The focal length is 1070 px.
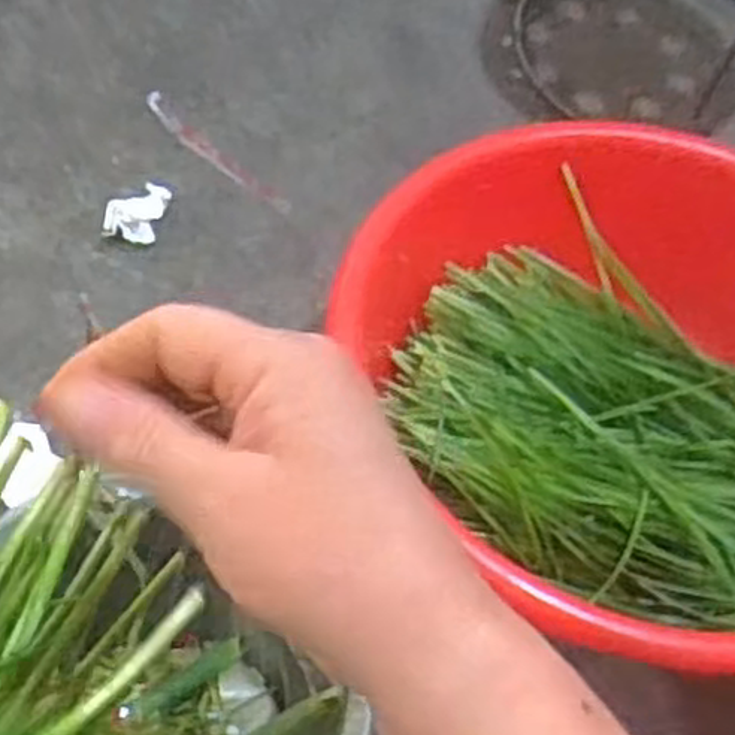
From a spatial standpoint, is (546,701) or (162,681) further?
(162,681)

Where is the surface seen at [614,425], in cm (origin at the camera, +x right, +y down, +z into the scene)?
(20.7, 5.5, 98.1)

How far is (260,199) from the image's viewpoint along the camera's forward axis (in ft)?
3.808

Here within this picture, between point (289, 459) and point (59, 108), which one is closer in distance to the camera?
point (289, 459)

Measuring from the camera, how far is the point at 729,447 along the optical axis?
0.987m

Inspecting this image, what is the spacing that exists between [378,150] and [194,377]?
97.4cm

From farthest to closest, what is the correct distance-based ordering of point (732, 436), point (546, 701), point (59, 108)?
point (59, 108)
point (732, 436)
point (546, 701)

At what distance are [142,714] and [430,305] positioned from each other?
0.480 m

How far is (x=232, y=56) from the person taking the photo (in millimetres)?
1287

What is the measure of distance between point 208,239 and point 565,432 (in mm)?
411

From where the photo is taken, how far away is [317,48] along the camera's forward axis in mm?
1298

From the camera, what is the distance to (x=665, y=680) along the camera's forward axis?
3.061 ft

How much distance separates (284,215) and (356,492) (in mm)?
909

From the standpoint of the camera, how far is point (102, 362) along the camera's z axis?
30.3cm

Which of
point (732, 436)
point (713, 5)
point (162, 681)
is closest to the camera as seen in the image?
point (162, 681)

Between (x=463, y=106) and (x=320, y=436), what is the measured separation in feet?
3.624

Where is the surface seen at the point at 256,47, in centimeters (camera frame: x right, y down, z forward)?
(-13.6, -36.3, 129.7)

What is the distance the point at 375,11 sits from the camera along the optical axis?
133.8cm

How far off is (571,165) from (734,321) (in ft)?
0.696

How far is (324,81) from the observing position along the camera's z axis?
1.273 m

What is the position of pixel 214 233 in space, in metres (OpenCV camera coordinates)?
(-0.161, -0.136, 1.124)

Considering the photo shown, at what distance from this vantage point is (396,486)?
278mm
